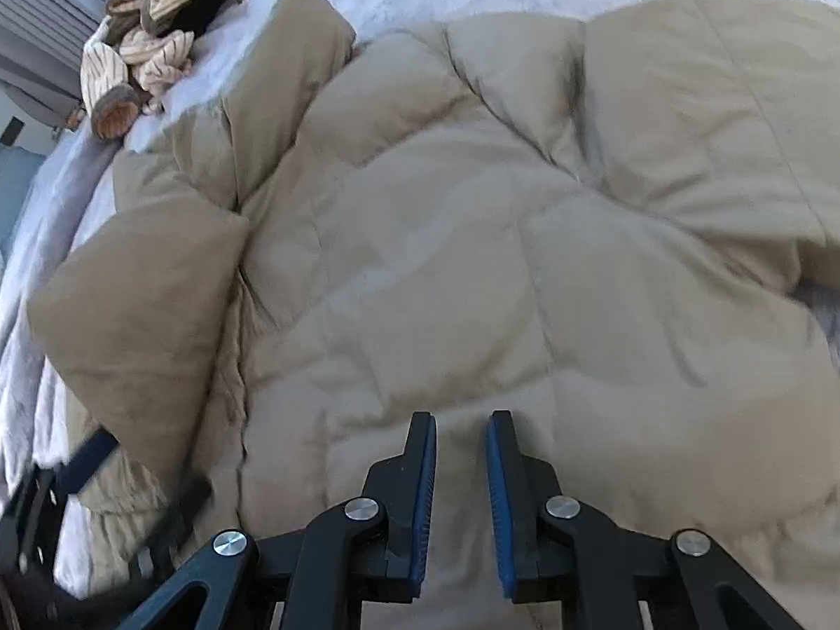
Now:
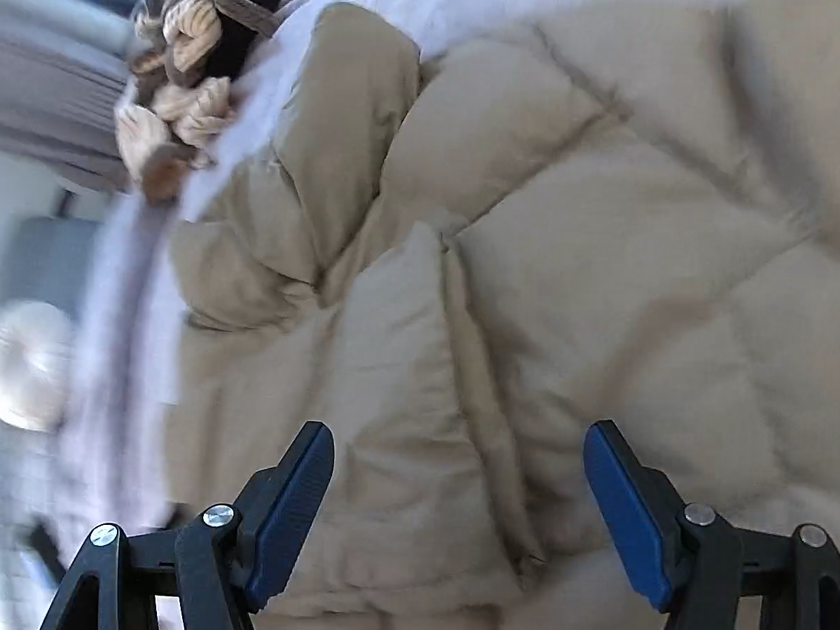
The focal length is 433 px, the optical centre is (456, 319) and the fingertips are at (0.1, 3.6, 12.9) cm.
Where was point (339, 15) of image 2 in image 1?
out of view
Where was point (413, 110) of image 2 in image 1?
[333, 81]
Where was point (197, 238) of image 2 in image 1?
[140, 166]
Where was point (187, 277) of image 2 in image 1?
[124, 196]
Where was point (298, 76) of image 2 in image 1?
[252, 42]
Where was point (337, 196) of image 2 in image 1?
[261, 142]
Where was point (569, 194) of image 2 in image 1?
[425, 151]
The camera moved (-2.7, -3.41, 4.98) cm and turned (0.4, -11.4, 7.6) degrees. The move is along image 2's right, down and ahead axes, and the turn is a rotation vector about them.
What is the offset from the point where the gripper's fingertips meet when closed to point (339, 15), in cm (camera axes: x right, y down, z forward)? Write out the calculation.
Same point in image 1: out of view, so can't triangulate
Depth ~ 18.6 cm
Right of the camera ~ -6.4 cm
Down from the camera ~ -16.5 cm
Offset = (right, down, depth) - fingertips = (-6.4, -16.5, 18.6) - (0.1, 3.6, 12.9) = (-6.5, -20.1, 5.7) cm
Between the fingers? no
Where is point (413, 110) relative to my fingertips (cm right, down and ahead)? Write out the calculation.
Same point in image 1: (333, 81)
Lens distortion: too large to triangulate
Depth ~ 17.9 cm
Right of the camera ~ -2.0 cm
Down from the camera ~ -9.5 cm
Offset = (right, down, depth) - fingertips = (-2.0, -9.5, 17.9) - (0.1, 3.6, 12.9) = (-2.1, -13.1, 5.0) cm
Between the fingers? no
